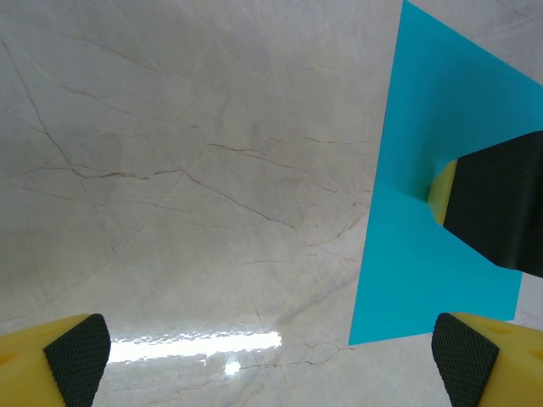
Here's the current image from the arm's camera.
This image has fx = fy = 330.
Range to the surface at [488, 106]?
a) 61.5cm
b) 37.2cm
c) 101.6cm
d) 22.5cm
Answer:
d
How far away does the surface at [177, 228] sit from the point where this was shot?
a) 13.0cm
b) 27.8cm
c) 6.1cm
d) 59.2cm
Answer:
a
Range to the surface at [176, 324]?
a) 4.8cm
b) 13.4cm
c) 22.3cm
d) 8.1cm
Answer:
b
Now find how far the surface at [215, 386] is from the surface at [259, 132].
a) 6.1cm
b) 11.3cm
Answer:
b
